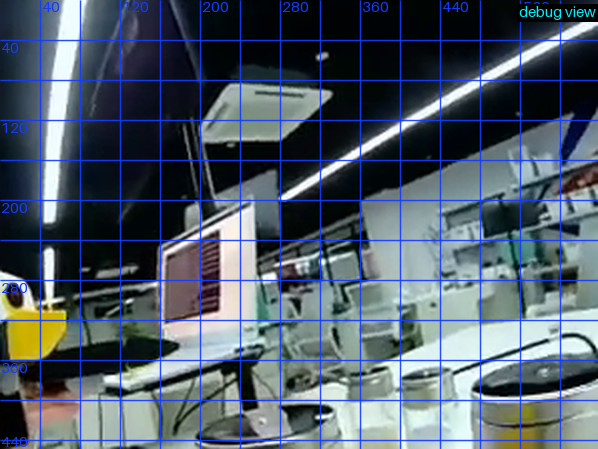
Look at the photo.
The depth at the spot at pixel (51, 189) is 3.7m.
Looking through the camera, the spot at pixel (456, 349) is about 0.9m away.
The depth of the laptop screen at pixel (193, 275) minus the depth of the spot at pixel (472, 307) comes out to -2.6m.
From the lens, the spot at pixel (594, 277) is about 1.5m away.
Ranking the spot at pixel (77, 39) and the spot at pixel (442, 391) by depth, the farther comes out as the spot at pixel (77, 39).
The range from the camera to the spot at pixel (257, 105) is 3.3m.
